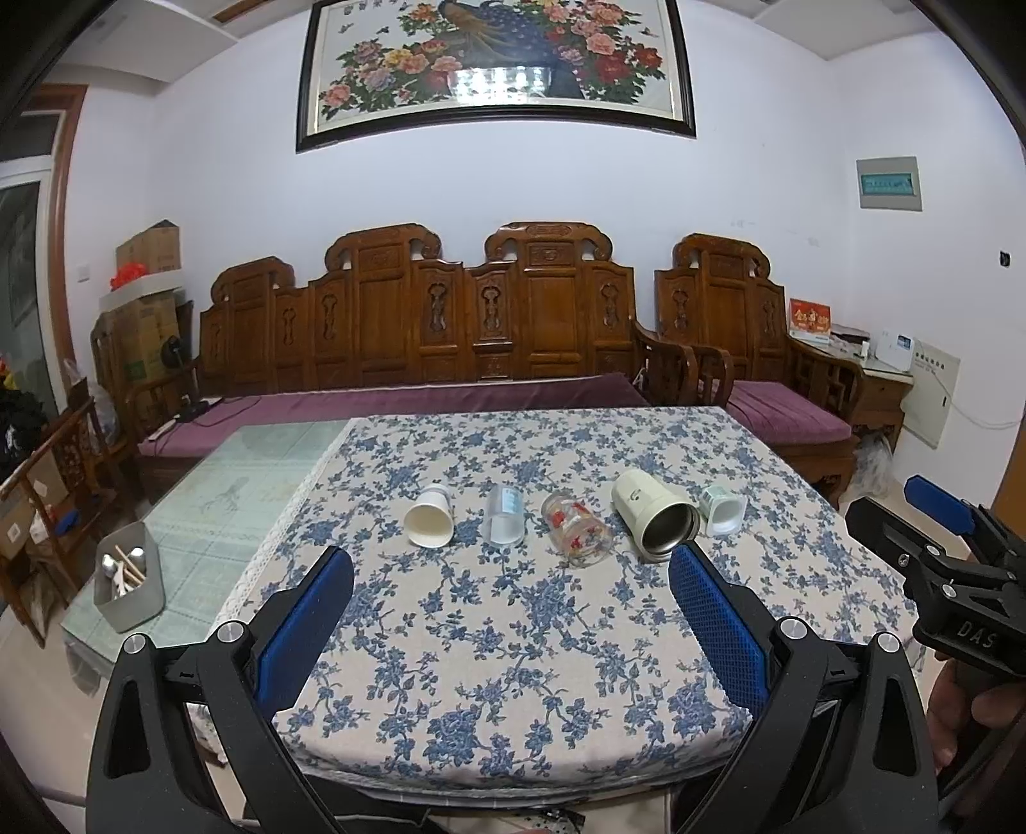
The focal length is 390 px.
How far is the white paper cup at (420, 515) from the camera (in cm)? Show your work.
Physical size ≈ 6.7 cm
Edges: (404, 516), (452, 515)
Apparent size = √((452 − 404)² + (516 − 515)²) = 48 px
Distance = focal length × physical size ÷ apparent size = 390 × 6.7 ÷ 48 = 54.4 cm
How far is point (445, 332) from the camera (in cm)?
156.0
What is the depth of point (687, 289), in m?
1.518
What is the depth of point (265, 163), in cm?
127.5
